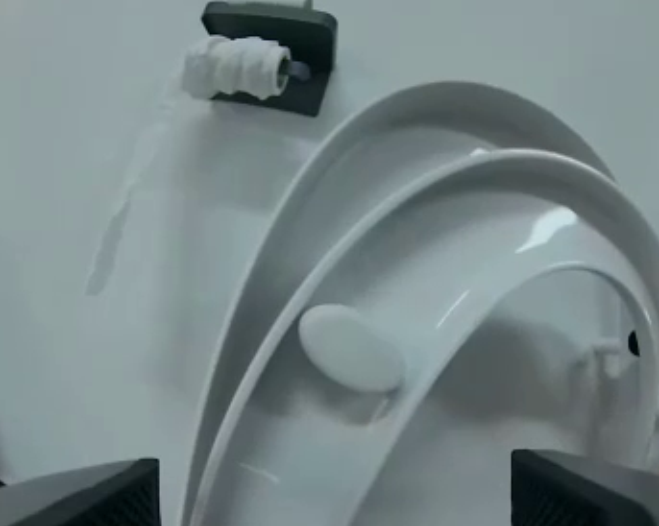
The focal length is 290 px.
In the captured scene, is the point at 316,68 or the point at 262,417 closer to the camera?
the point at 262,417

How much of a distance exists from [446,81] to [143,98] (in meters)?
0.436

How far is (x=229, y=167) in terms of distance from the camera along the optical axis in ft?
1.278

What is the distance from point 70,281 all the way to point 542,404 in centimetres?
63.9

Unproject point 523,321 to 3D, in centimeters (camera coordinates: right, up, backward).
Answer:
(14.5, -3.9, -18.9)

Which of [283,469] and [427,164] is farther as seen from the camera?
[427,164]

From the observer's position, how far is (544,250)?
0.117 meters

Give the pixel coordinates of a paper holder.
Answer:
[317, 39]

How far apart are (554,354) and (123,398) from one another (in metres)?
0.585

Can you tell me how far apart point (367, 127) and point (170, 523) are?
709 mm

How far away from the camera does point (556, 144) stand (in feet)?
0.654

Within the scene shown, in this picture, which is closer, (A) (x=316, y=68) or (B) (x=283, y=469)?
(B) (x=283, y=469)

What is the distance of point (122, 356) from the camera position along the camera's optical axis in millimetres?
391

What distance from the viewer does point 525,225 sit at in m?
0.123

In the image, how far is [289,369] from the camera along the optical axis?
0.334 ft

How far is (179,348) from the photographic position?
39.2cm

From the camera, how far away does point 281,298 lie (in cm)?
15.4

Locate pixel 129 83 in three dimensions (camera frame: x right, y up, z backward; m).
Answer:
(-0.309, 0.296, -0.386)
